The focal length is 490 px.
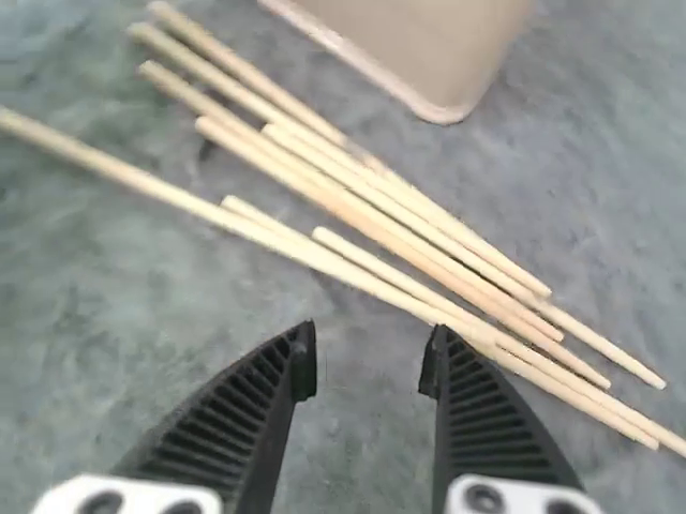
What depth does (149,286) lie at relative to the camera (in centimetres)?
16.4

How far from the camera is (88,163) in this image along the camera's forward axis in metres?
0.17

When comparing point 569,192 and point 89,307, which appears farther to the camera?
point 569,192

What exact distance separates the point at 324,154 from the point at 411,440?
11.1cm

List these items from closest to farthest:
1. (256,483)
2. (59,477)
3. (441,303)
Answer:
(256,483) → (59,477) → (441,303)

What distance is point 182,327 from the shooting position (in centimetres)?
16.3

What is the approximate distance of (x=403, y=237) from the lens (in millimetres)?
188

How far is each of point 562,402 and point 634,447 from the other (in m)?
0.03

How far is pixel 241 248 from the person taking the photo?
17.6 cm

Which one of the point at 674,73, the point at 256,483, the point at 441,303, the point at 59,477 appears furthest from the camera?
the point at 674,73

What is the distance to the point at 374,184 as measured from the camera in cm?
19.3

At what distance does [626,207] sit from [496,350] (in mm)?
100

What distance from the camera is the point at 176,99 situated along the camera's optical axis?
0.19 m

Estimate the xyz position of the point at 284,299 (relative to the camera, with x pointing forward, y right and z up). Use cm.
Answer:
(17.4, -1.9, -1.6)

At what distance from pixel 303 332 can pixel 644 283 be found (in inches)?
6.59

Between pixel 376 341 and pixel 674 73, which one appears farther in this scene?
pixel 674 73

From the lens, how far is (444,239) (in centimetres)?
19.2

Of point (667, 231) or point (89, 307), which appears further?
point (667, 231)

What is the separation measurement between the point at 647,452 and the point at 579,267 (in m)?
0.08

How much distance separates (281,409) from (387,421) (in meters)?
0.07

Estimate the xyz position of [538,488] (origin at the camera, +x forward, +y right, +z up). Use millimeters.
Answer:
(74, 30, -36)

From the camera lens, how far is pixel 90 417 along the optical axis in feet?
0.49

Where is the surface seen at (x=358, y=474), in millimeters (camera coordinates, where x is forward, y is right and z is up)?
(162, 6, -73)
